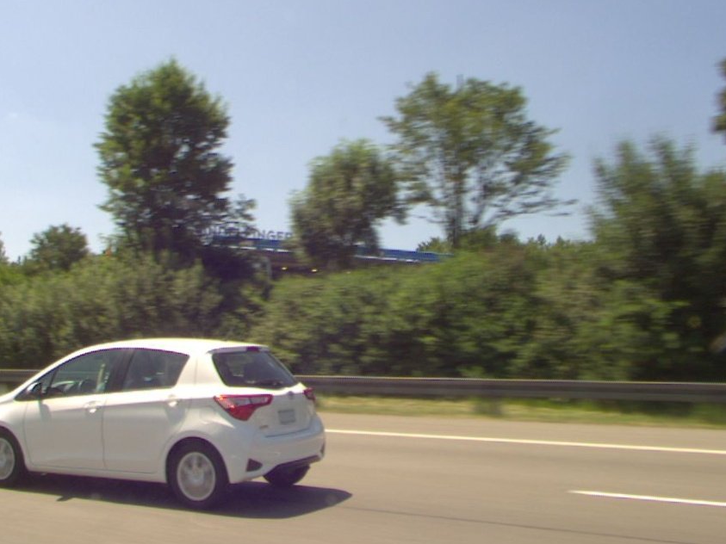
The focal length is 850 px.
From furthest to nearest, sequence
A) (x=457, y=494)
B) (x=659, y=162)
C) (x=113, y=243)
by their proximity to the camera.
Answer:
1. (x=113, y=243)
2. (x=659, y=162)
3. (x=457, y=494)

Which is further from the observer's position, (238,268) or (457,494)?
(238,268)

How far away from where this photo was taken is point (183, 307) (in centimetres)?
2827

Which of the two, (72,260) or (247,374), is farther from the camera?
(72,260)

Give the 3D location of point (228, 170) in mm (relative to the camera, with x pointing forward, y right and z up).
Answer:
(30359, -4860, 3494)

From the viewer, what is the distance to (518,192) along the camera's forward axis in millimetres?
27224

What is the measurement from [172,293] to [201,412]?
68.7ft

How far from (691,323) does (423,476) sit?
13.4 meters

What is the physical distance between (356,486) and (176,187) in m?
24.0

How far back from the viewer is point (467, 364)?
23.0 metres

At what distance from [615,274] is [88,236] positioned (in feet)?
73.1

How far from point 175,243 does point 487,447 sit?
943 inches

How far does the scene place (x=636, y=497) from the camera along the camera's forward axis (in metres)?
8.30

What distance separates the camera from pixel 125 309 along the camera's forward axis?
27223 millimetres

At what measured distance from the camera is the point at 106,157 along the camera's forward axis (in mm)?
30839

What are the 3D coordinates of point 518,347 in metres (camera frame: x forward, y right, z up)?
(22.04, 3.87, -1.87)

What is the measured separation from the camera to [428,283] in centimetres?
2360

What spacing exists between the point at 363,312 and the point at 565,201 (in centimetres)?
686

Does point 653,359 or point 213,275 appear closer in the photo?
point 653,359

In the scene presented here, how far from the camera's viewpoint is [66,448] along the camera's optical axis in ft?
25.9

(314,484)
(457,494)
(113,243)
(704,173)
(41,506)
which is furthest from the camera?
(113,243)

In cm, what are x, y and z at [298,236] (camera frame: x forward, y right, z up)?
(2748, -214, 111)

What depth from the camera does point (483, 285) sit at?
2337 centimetres
